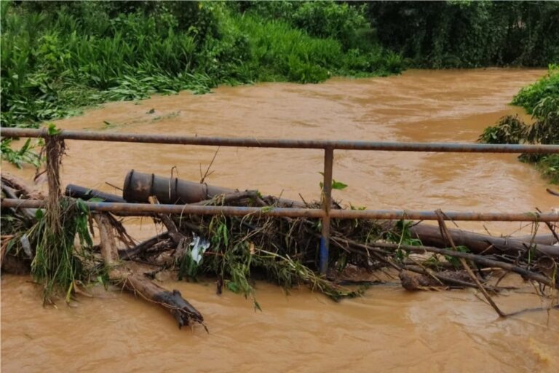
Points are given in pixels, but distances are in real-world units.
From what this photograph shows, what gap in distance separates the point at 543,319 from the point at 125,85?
366 inches

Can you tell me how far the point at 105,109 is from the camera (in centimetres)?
978

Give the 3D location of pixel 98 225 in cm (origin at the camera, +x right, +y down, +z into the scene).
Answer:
(-108, 23, 341)

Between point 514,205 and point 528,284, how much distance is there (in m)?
2.65

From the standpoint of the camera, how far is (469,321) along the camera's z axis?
3.17 meters

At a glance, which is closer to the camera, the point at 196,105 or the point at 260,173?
the point at 260,173

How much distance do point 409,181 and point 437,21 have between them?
13365 millimetres

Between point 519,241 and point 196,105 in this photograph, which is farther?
point 196,105

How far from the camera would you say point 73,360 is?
8.86ft

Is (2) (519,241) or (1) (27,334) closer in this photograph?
(1) (27,334)

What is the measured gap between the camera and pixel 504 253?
143 inches

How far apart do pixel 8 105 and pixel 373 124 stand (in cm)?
601

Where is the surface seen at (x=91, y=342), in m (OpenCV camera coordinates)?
(-0.93, 0.77, 2.83)

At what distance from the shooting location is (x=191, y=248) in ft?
11.3

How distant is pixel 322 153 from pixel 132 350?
18.1ft

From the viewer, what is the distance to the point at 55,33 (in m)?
11.3

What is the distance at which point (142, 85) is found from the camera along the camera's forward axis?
36.9 feet

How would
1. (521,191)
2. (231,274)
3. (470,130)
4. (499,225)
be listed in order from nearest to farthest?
(231,274), (499,225), (521,191), (470,130)

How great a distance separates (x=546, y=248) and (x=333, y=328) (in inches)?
58.7

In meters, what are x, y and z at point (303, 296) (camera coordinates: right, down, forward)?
(0.14, 0.65, 3.37)

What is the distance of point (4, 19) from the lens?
11.8 metres

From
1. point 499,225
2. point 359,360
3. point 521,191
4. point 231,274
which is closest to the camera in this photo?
point 359,360

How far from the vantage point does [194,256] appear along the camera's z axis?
3.40 m
